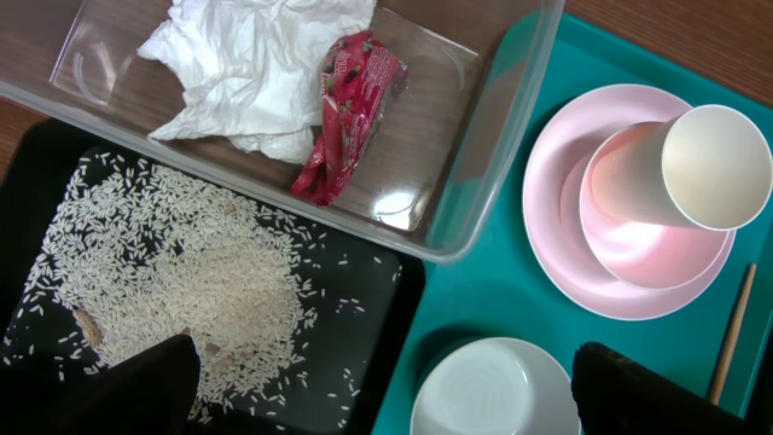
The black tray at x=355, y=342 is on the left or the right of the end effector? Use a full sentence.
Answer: Measured against the claw, the black tray at x=355, y=342 lies left.
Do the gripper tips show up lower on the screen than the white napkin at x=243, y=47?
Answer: Yes.
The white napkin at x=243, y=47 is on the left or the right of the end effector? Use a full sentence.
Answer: Measured against the claw, the white napkin at x=243, y=47 lies left.
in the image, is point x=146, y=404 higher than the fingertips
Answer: No.
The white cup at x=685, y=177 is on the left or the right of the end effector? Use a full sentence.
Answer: Measured against the claw, the white cup at x=685, y=177 lies right.
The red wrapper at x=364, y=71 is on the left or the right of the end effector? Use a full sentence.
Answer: Measured against the claw, the red wrapper at x=364, y=71 lies left.
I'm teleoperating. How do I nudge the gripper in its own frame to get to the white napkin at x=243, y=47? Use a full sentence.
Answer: Measured from the fingertips in the end effector's frame, the white napkin at x=243, y=47 lies 96 mm left, 60 mm up and 213 mm forward.
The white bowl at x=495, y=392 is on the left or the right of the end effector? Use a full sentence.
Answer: Measured against the claw, the white bowl at x=495, y=392 lies right.
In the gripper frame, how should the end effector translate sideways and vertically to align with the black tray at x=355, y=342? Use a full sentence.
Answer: The sideways and vertical offset from the gripper's axis to the black tray at x=355, y=342 is 24 mm left and 145 mm down.
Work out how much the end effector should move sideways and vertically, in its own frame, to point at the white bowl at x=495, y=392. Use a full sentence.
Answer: To center the white bowl at x=495, y=392 on the tool axis, the gripper moves 86 mm right and 187 mm down.
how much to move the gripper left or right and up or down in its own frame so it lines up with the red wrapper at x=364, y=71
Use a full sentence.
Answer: The in-plane displacement from the gripper axis to the red wrapper at x=364, y=71 amounts to 15 mm left and 45 mm up.
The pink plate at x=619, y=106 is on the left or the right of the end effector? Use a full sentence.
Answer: Measured against the claw, the pink plate at x=619, y=106 lies right.
